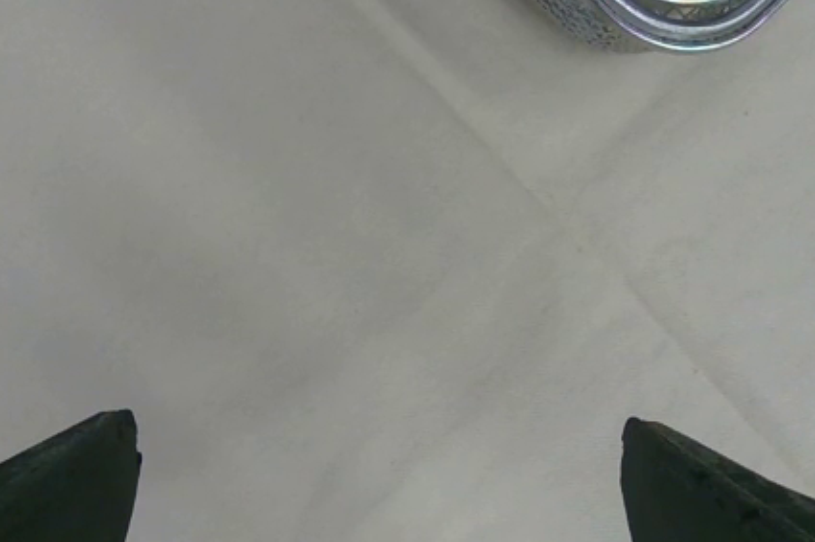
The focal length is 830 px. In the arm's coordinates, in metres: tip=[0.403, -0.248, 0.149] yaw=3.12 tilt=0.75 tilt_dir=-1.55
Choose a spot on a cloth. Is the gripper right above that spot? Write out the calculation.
Cloth: at (60, 146)
Going straight down, the gripper lands at: (397, 343)
Offset right in the picture ~ -0.109 m
Offset up in the picture ~ 0.066 m
Picture right, in the arm's axes = (cos(yaw), sin(yaw)) = (cos(3.12), sin(3.12)) = (-1.000, 0.022)
Picture up, in the arm's axes = (-sin(yaw), cos(yaw)) = (-0.022, -1.000)
Move = offset right * picture right + offset up * picture up = -0.109 * (-1.000, 0.022) + 0.066 * (-0.022, -1.000) = (0.108, -0.068) m
Goal = tip + move = (0.403, -0.248) + (0.108, -0.068) = (0.511, -0.316) m
Length of the move = sqrt(0.108**2 + (-0.068)**2) = 0.128 m
Lined up (within 0.02 m)? 0.128 >= 0.02, so no
